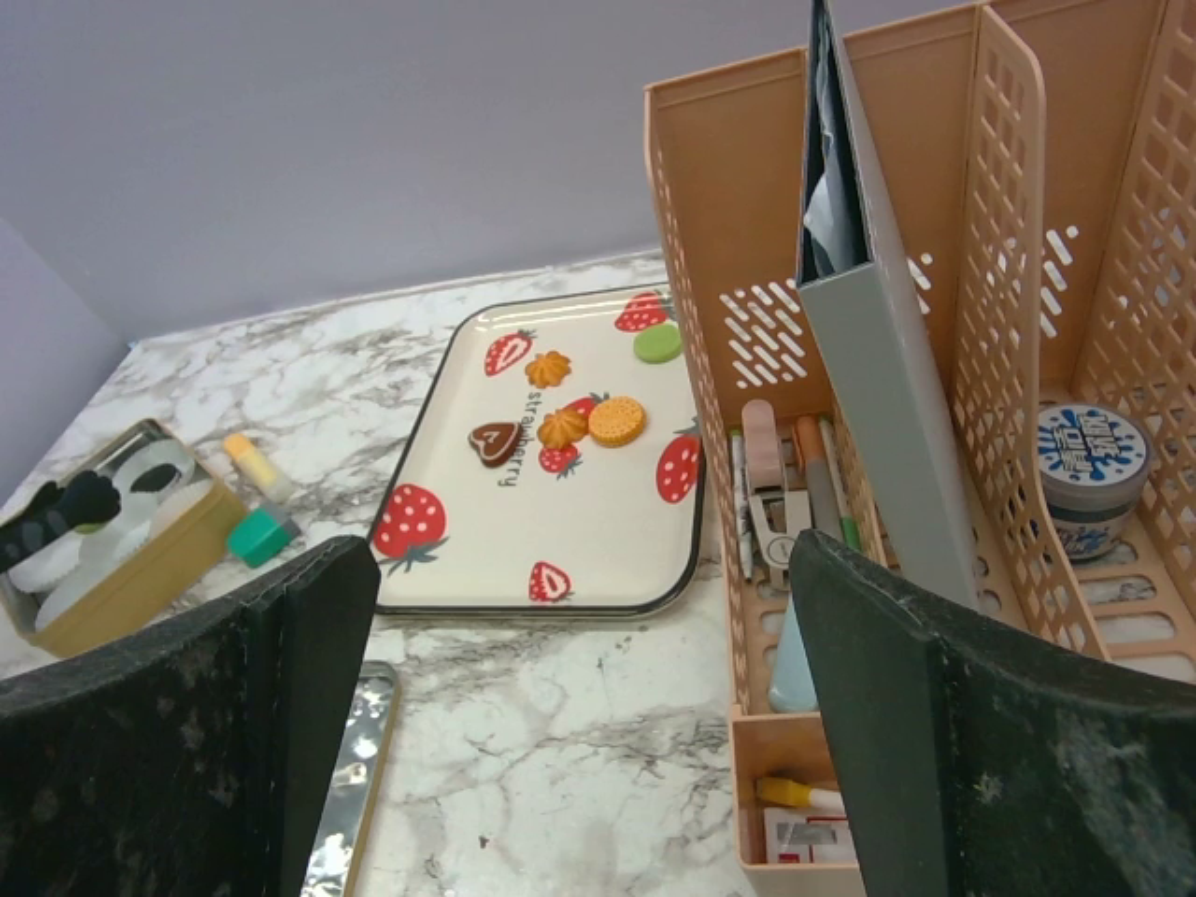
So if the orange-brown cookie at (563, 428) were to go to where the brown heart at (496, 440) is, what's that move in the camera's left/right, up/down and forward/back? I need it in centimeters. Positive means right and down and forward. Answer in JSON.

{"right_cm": -5.8, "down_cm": 0.9, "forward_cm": 1.4}

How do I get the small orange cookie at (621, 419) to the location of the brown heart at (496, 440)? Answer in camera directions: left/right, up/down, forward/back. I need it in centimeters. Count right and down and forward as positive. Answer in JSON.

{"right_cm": -10.6, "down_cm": 1.6, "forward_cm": 3.1}

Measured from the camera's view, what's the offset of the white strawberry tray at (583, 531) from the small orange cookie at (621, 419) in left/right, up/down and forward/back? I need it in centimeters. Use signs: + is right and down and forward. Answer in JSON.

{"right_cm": -2.9, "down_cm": 8.5, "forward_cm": -5.3}

